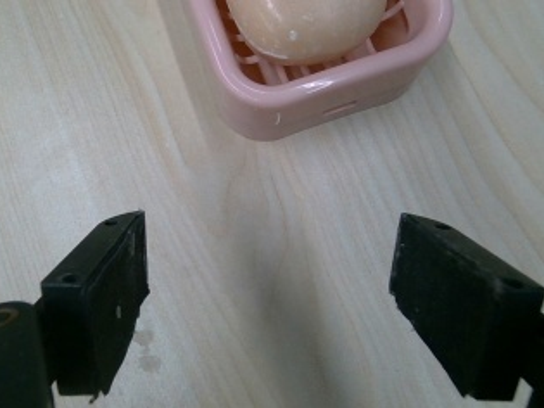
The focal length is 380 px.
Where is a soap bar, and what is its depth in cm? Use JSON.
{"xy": [303, 31], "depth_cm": 12.1}
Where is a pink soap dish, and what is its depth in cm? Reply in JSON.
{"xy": [277, 99], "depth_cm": 12.5}
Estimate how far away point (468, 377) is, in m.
0.071
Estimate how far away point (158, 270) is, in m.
0.153
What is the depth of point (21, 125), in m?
0.164
